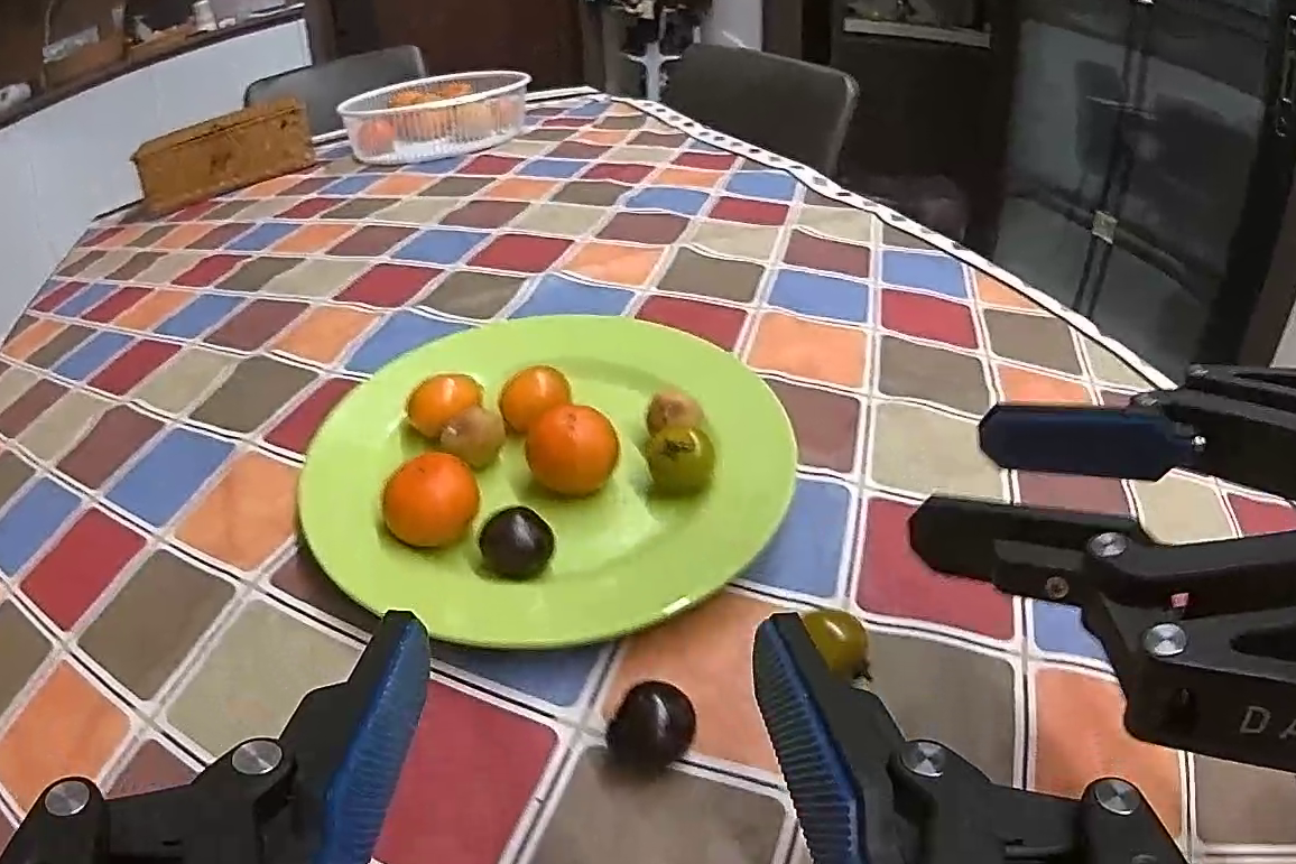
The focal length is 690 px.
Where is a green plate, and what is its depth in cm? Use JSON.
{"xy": [639, 556], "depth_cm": 26.0}
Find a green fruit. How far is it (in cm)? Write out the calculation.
Location: (683, 460)
Edges: (679, 426), (679, 495)
Apparent size = 495 - 426 = 69 px
Physical size ≈ 2.9 cm
Distance = focal length · physical size / apparent size = 690 · 2.9 / 69 = 29.0 cm
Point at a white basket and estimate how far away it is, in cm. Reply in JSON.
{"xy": [452, 126], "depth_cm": 79.2}
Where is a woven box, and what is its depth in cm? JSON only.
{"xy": [228, 151], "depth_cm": 77.2}
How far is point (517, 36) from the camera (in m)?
2.15
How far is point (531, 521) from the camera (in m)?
0.26
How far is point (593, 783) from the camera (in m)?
0.20
